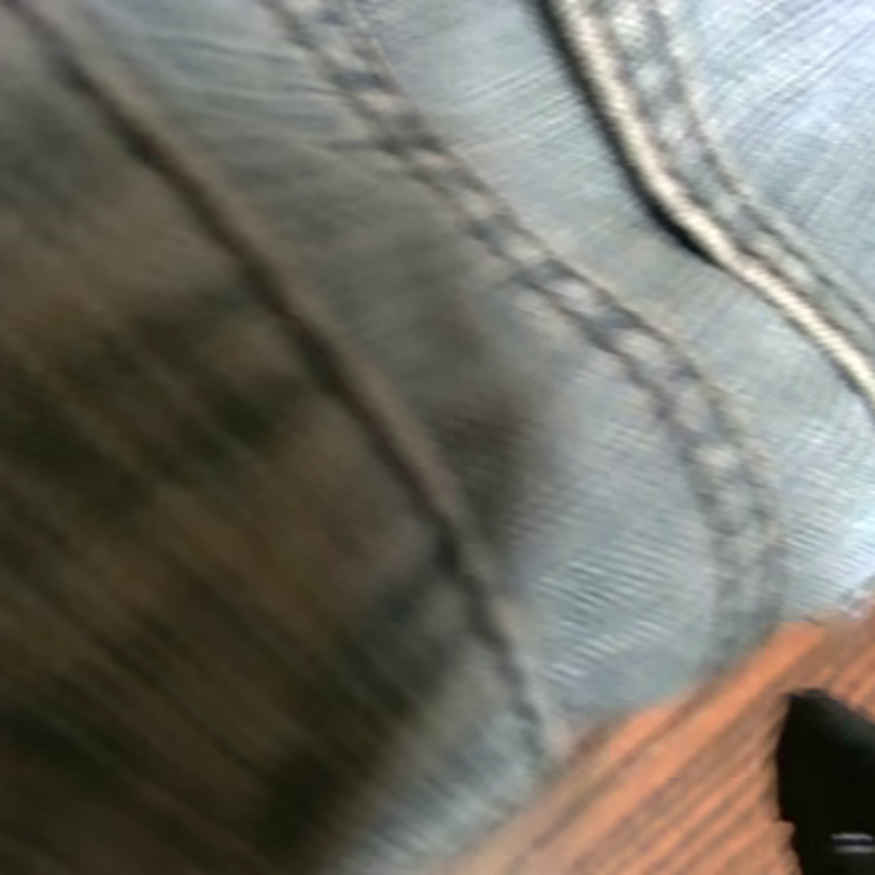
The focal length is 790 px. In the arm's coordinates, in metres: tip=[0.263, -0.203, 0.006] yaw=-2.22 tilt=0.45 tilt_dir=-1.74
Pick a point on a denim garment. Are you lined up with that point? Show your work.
Denim garment: pixel (326, 365)
Spot straight below the gripper: (407, 659)
Offset right in the picture ~ -0.010 m
Offset up in the picture ~ 0.041 m
Picture right, in the arm's axes = (cos(yaw), sin(yaw)) = (cos(-2.22), sin(-2.22)) = (-0.605, -0.797)
Picture up, in the arm's axes = (-sin(yaw), cos(yaw)) = (0.797, -0.605)
Move = offset right * picture right + offset up * picture up = -0.010 * (-0.605, -0.797) + 0.041 * (0.797, -0.605) = (0.039, -0.017) m
New position = tip + move = (0.263, -0.203) + (0.039, -0.017) = (0.302, -0.220) m
Length of the move = sqrt(0.039**2 + (-0.017)**2) = 0.043 m
Lined up (within 0.02 m)? 0.043 >= 0.02, so no
